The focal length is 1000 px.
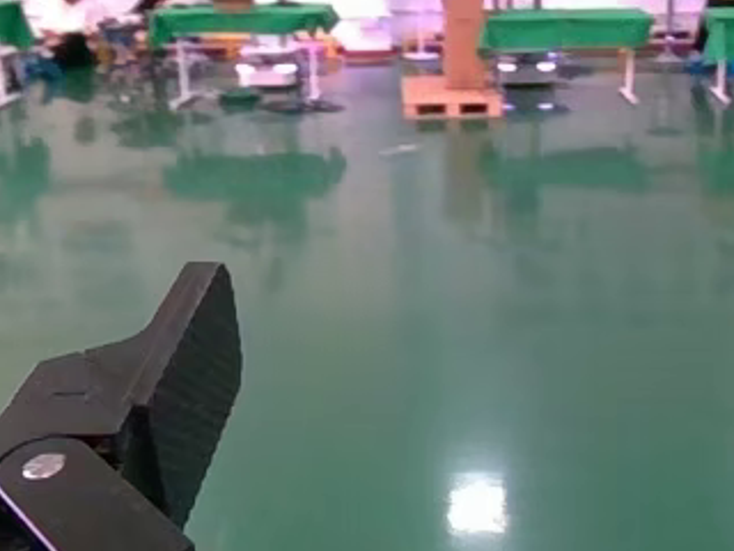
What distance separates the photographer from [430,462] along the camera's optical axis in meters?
2.511

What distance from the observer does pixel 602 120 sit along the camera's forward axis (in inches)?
210.76

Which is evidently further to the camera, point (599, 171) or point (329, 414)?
point (599, 171)

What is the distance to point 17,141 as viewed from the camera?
5358 millimetres

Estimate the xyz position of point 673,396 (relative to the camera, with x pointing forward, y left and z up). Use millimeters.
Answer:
(2721, -855, -336)

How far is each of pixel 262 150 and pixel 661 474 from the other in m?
3.143

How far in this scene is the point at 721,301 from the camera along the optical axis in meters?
3.231

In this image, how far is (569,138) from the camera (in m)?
5.071

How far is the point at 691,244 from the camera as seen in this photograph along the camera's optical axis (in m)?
3.713

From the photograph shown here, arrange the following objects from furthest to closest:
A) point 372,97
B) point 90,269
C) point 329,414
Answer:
point 372,97 → point 90,269 → point 329,414

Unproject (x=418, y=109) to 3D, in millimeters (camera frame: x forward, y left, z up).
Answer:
(5676, -305, 949)

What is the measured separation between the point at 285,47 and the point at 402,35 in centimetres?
107.1

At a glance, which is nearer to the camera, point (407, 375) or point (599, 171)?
point (407, 375)

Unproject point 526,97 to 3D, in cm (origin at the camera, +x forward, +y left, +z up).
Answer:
(582.9, -95.1, 105.5)

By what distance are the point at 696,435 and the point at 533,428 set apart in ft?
1.392

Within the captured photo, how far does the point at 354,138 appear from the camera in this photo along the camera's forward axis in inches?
205.59

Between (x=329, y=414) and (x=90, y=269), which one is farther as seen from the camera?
(x=90, y=269)

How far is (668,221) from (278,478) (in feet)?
7.021

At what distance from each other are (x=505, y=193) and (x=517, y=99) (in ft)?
5.523

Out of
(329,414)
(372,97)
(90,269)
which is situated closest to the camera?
(329,414)

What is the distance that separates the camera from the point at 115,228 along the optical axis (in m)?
4.131

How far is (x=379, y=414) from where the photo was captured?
2.726 meters

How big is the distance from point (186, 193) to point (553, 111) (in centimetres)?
216.8
